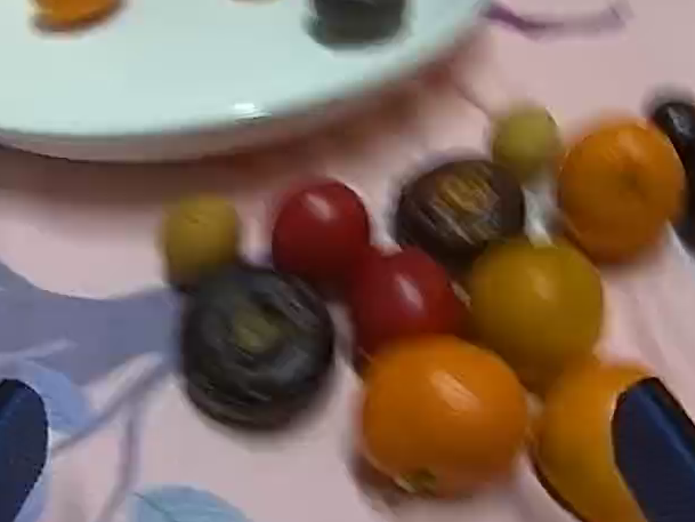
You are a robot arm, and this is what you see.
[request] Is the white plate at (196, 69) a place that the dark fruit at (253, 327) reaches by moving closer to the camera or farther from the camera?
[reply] farther
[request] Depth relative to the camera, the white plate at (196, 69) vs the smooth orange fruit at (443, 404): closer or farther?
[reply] farther
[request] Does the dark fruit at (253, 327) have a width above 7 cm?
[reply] nope
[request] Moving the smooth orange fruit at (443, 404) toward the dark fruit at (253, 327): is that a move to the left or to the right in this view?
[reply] left
